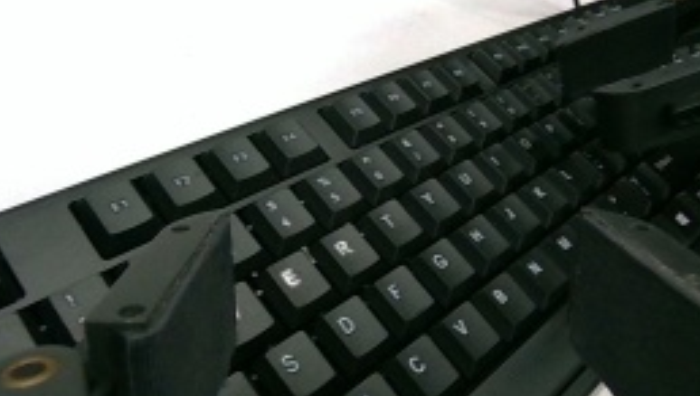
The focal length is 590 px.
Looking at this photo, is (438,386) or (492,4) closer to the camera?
(438,386)

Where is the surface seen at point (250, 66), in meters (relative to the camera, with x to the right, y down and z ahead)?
(-0.039, -0.052, 0.236)

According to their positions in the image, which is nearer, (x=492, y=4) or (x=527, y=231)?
(x=527, y=231)

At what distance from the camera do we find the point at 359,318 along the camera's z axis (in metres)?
0.153

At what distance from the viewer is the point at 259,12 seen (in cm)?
26.0

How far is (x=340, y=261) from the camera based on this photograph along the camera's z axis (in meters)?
0.162

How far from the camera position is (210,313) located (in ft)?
0.290

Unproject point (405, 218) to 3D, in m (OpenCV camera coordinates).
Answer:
(0.017, 0.006, 0.179)

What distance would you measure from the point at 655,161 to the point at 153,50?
208 mm

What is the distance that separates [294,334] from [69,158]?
0.309 feet

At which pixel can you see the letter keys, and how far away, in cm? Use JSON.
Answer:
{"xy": [400, 278], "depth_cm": 16.5}

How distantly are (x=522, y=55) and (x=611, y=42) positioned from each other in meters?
0.054

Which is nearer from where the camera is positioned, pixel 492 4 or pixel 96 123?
pixel 96 123

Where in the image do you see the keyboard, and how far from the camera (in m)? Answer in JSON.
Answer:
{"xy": [367, 237], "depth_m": 0.176}

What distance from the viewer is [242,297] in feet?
0.482

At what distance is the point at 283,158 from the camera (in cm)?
17.9

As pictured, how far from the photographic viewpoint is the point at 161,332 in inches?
2.70

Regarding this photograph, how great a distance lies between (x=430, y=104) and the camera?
0.714 ft

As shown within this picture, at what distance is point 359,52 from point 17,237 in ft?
0.544
